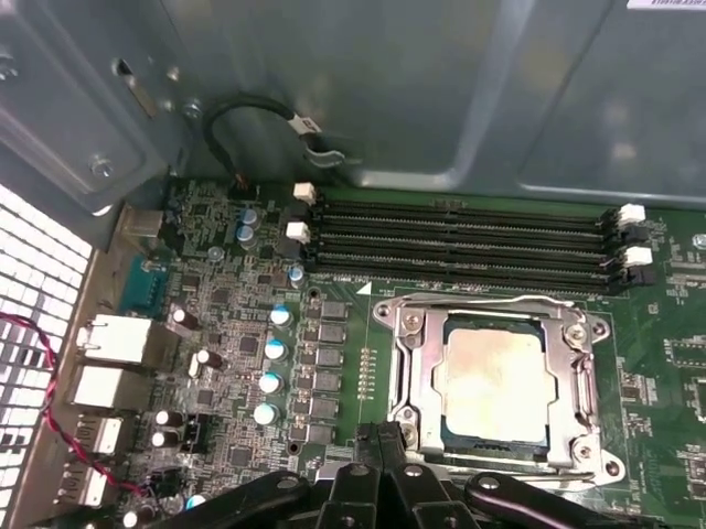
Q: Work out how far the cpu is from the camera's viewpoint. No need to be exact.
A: I'd say 176 mm.
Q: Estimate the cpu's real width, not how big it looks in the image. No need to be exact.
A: Close to 49 mm.
